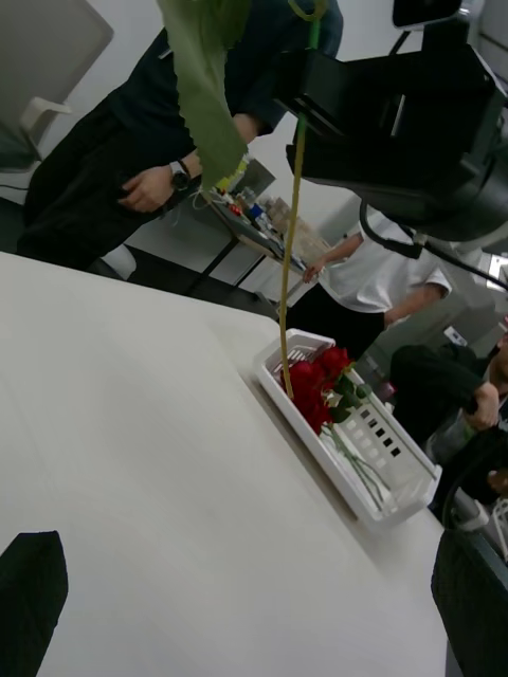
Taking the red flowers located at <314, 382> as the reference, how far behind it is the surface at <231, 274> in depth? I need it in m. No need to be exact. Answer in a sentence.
Taking the red flowers located at <314, 382> as the reference, the surface at <231, 274> is farther away by 2.9 m.
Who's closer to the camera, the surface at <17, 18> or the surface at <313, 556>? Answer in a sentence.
The surface at <17, 18> and the surface at <313, 556> differ in depth, and the closer of them is the surface at <313, 556>.
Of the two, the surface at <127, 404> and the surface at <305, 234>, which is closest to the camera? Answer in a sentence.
Comparing the surface at <127, 404> and the surface at <305, 234>, the smaller distance from the camera belongs to the surface at <127, 404>.
